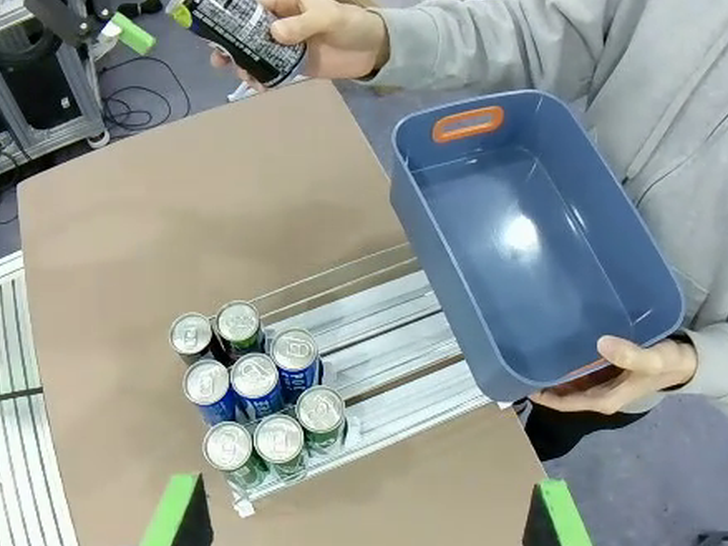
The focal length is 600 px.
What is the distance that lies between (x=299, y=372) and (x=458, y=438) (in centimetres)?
24.1

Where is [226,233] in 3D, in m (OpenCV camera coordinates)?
(-0.206, -0.062, 0.882)

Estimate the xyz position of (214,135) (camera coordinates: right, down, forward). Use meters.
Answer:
(-0.252, -0.237, 0.980)

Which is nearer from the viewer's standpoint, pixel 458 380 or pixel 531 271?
pixel 531 271

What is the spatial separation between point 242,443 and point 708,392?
467 millimetres

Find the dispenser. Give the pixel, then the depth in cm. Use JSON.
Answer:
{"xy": [375, 349], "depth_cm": 78.9}

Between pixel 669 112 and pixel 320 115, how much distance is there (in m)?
0.619

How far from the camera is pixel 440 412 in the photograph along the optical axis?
74.7 cm

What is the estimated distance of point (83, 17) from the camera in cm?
36.0

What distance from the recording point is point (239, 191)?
92.0 cm

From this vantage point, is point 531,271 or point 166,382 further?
point 166,382

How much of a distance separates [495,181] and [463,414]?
0.304 m

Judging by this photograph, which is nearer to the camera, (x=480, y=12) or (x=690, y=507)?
(x=480, y=12)

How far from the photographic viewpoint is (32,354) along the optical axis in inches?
35.91

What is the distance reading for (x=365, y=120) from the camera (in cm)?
217.7

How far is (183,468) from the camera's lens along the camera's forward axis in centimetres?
70.7

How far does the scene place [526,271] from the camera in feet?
1.926

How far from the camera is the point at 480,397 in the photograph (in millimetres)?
757
